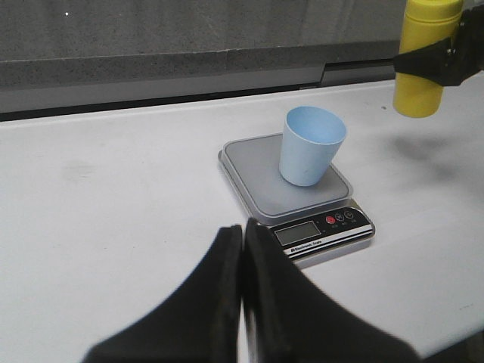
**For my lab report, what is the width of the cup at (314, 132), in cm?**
6.4cm.

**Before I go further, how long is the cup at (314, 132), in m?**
0.099m.

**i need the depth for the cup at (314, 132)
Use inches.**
18.9in.

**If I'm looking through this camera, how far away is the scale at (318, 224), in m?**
0.457m.

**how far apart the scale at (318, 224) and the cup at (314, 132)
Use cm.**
11.8cm.

